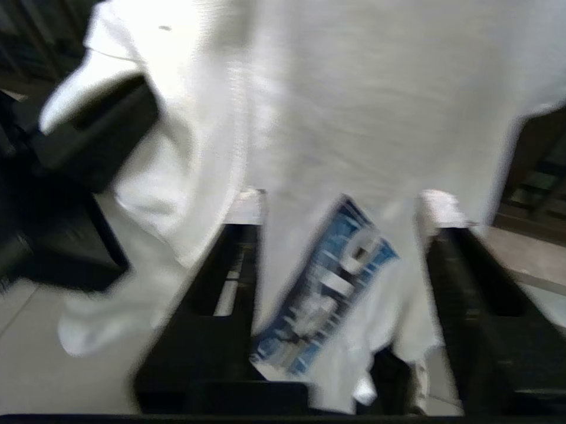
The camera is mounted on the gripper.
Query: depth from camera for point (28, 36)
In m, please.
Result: Roughly 0.957m
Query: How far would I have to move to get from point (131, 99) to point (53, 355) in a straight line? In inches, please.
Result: Roughly 43.8in
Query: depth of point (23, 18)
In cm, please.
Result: Roughly 89.6cm
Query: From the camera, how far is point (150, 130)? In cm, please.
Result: Roughly 16.7cm
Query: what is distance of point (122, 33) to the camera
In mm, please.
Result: Roughly 145mm
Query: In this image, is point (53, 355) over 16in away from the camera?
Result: Yep
